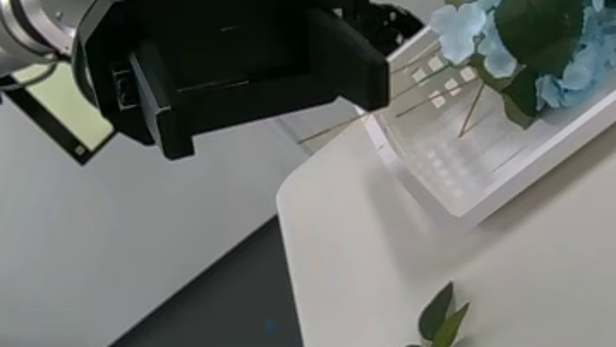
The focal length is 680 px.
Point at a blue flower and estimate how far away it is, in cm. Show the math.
Location: (457, 33)
Endpoints: (453, 6), (472, 54)
Apparent size = √((472 - 453)² + (54 - 6)²) = 52 px
Actual size ≈ 5.6 cm
Depth = focal length × actual size / apparent size = 680 × 5.6 / 52 = 73.2 cm
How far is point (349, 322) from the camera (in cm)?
72.1
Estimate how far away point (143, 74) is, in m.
0.251
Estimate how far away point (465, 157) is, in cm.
78.9
